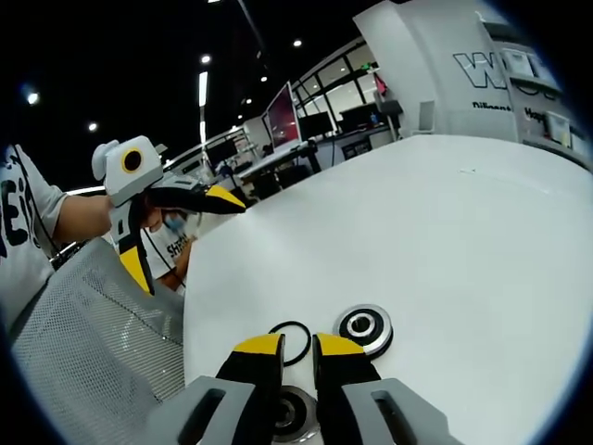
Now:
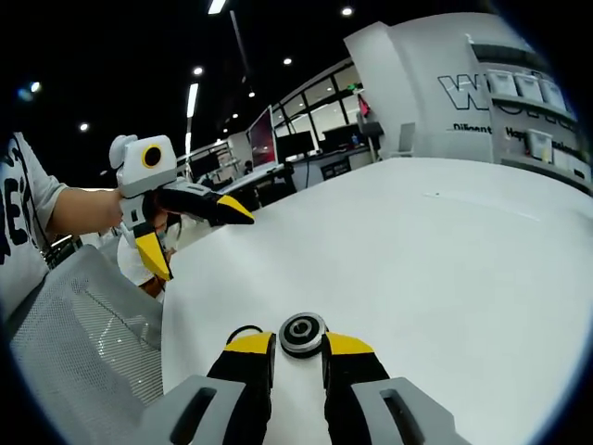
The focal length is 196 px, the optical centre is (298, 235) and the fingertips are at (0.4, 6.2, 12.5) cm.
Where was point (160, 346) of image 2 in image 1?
[182, 340]
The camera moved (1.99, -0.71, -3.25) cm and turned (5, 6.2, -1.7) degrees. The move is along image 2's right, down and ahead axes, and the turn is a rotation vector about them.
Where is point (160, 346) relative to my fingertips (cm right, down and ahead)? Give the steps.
Same point in image 1: (182, 340)
Lens distortion: too large to triangulate
Depth ≈ 20.2 cm
Right of the camera ≈ -20.4 cm
Down from the camera ≈ 16.4 cm
From the fingertips = (right, down, depth) − fingertips = (-20.4, 16.4, 20.2) − (0.4, 6.2, 12.5) = (-20.8, 10.2, 7.7) cm
Between the fingers? no
